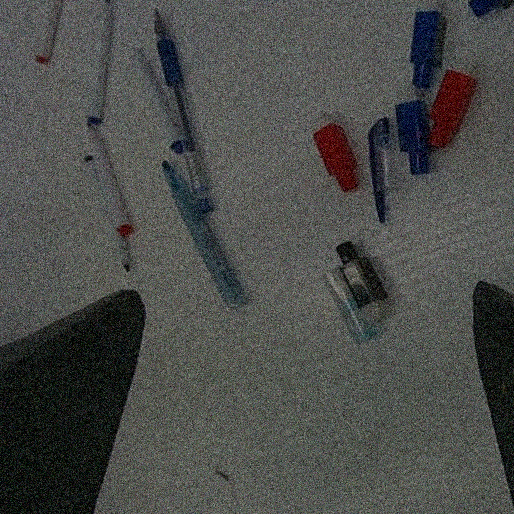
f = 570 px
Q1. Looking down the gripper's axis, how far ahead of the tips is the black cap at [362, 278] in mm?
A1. Something like 78 millimetres.

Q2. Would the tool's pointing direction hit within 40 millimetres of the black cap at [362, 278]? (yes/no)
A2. no

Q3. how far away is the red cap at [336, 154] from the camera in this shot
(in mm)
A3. It's 285 millimetres away.

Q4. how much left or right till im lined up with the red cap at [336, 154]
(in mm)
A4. Estimate: 11 millimetres right.

